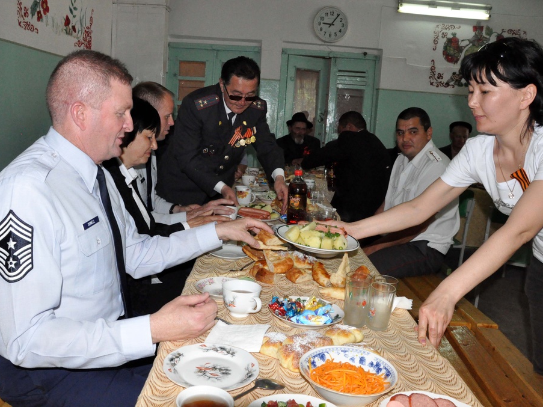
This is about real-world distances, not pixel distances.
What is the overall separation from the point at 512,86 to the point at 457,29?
7302mm

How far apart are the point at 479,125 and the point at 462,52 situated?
23.6 ft

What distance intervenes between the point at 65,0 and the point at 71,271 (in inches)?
209

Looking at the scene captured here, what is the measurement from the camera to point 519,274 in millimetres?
5553

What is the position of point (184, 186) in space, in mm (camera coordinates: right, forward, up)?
(-758, 4148, 153)

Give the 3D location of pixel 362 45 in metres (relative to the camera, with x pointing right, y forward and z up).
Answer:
(1.60, 8.26, 2.75)

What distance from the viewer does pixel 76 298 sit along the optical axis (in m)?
1.46

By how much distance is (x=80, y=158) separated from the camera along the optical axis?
1.56 meters

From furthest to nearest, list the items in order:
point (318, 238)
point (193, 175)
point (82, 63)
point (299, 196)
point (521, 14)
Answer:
point (521, 14)
point (193, 175)
point (299, 196)
point (318, 238)
point (82, 63)

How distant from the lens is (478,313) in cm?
274

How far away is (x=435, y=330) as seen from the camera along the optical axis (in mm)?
1445

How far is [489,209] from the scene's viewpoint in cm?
457

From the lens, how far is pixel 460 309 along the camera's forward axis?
9.03ft

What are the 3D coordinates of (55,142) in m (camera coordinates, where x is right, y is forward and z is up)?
(-0.70, 1.53, 0.20)

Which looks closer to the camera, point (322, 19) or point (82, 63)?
point (82, 63)

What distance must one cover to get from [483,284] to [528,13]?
560 centimetres

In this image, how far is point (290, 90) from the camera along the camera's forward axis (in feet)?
27.6

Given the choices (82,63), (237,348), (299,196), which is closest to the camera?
(237,348)

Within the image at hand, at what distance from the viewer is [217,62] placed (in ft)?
27.3

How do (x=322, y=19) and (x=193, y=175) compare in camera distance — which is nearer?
(x=193, y=175)

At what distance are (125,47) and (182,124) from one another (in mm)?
4633

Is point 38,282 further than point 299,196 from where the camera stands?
No

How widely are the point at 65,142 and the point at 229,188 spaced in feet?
6.29
